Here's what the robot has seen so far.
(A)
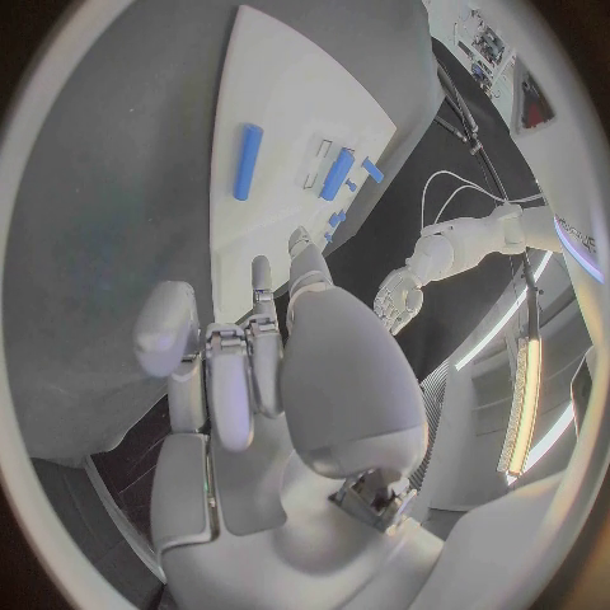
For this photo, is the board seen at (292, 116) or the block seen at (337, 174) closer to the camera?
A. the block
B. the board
B. the board
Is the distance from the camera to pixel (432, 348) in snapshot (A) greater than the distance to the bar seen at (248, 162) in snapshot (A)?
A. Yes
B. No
A. Yes
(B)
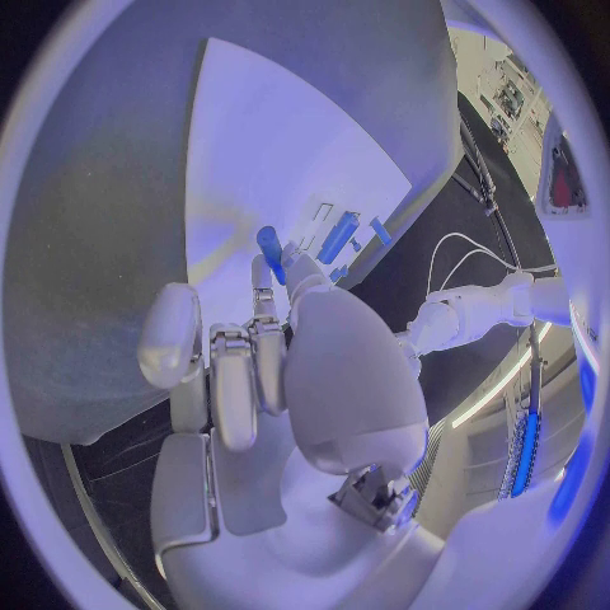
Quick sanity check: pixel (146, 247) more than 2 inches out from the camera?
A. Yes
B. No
A. Yes
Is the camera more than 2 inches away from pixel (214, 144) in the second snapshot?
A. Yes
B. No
A. Yes
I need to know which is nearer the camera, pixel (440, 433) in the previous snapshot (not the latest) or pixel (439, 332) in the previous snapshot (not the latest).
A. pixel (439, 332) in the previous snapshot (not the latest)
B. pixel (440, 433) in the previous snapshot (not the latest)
A. pixel (439, 332) in the previous snapshot (not the latest)
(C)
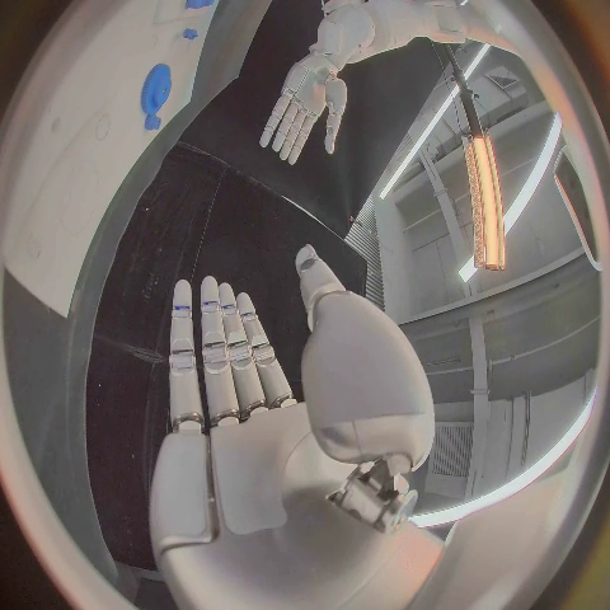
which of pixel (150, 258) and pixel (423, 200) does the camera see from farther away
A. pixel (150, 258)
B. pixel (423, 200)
B. pixel (423, 200)
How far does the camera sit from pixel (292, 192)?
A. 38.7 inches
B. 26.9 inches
A. 38.7 inches
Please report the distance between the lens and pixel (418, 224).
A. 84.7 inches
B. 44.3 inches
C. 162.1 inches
A. 84.7 inches
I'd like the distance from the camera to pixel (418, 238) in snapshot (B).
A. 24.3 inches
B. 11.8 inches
A. 24.3 inches
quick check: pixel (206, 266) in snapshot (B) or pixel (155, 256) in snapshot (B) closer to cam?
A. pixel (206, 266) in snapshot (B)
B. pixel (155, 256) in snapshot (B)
B. pixel (155, 256) in snapshot (B)
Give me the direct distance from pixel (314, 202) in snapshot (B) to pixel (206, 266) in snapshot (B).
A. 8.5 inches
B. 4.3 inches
B. 4.3 inches
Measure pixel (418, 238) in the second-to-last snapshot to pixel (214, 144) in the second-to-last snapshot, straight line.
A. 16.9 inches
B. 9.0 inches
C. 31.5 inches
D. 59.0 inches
C. 31.5 inches
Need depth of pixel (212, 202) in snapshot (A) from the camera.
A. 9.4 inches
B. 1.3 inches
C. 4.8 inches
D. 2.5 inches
C. 4.8 inches
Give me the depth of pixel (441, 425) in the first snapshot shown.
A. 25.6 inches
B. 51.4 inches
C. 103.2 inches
B. 51.4 inches
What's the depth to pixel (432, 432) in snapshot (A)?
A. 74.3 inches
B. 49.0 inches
B. 49.0 inches
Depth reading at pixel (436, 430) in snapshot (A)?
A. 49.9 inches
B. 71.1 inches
A. 49.9 inches
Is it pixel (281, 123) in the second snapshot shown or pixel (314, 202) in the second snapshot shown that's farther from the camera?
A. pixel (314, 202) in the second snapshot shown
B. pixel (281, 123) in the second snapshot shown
A. pixel (314, 202) in the second snapshot shown
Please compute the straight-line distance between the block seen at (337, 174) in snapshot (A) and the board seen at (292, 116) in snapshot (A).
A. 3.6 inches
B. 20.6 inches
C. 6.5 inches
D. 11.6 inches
A. 3.6 inches
